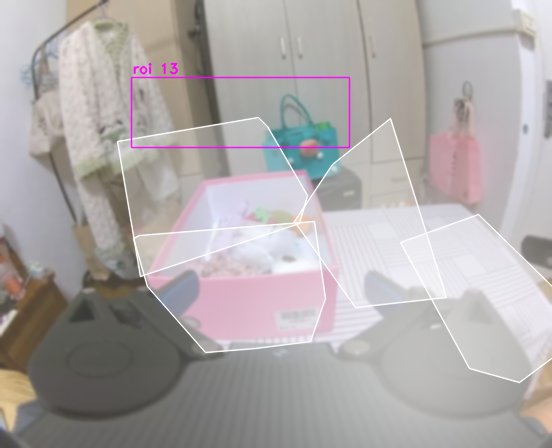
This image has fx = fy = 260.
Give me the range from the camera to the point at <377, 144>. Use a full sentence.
Seen from the camera, the point at <377, 144> lies at a depth of 47.1 inches.
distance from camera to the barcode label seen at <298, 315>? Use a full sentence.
From the lens, the barcode label seen at <298, 315> is about 10.5 inches away.
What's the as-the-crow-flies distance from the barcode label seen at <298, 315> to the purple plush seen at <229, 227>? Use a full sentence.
Going straight from the barcode label seen at <298, 315> to the purple plush seen at <229, 227> covers 8.7 inches.
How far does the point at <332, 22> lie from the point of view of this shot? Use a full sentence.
As far as I can tell, the point at <332, 22> is 35.6 inches from the camera.
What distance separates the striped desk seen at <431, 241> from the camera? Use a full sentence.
Seen from the camera, the striped desk seen at <431, 241> lies at a depth of 16.3 inches.
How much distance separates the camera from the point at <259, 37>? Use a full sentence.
The point at <259, 37> appears at a camera distance of 36.1 inches.
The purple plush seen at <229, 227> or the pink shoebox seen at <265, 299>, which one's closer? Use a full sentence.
Comparing the pink shoebox seen at <265, 299> and the purple plush seen at <229, 227>, the smaller distance from the camera belongs to the pink shoebox.
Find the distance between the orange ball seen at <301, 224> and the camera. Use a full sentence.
The distance between the lens and the orange ball seen at <301, 224> is 18.5 inches.
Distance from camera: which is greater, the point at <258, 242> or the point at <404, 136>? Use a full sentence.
Looking at the point at <258, 242> and the point at <404, 136>, the one further back is the point at <404, 136>.
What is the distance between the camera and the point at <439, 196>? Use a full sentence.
In this image, the depth of the point at <439, 196> is roughly 43.8 inches.
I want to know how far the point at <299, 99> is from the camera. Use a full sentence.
The point at <299, 99> appears at a camera distance of 41.9 inches.
